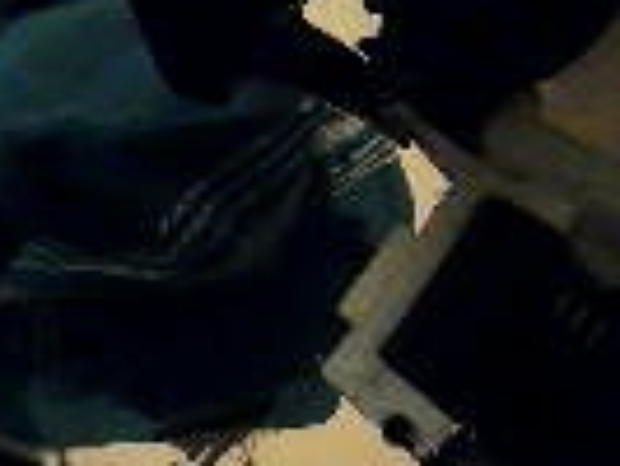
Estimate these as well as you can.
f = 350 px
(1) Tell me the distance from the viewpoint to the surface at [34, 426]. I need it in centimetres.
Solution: 16.8 centimetres
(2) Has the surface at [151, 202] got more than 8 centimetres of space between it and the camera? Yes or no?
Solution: Yes
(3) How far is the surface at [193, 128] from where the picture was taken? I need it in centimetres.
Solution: 11.7 centimetres
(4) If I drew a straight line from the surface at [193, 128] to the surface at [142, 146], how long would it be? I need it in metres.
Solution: 0.018 metres
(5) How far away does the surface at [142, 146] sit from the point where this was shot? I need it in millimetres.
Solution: 110 millimetres
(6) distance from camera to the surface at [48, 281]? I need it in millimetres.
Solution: 102 millimetres
